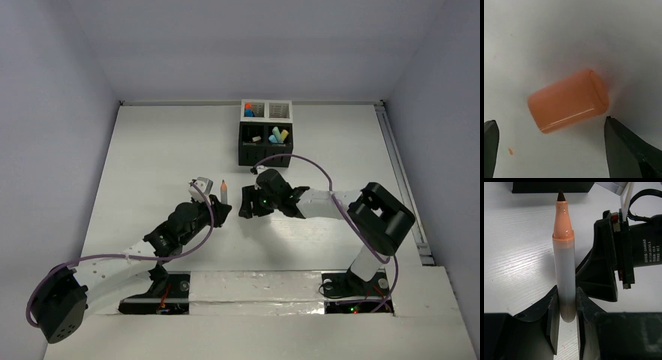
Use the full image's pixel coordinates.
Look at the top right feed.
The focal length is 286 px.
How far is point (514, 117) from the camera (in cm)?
18.3
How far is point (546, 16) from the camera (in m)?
0.154
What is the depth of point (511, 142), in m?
0.189
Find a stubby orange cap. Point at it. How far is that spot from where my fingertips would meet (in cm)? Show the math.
Where the fingertips would meet: at (551, 125), depth ≈ 14.9 cm
Stubby orange cap: at (568, 101), depth ≈ 14.3 cm
Ahead = object depth − fingertip depth = 14.3 − 14.9 = -0.6 cm
Right of the fingertips ≈ 0.9 cm
Down from the fingertips ≈ -1.3 cm
Distance = √(ahead² + right² + down²) = √((-0.6)² + 0.9² + (-1.3)²) = 1.7 cm
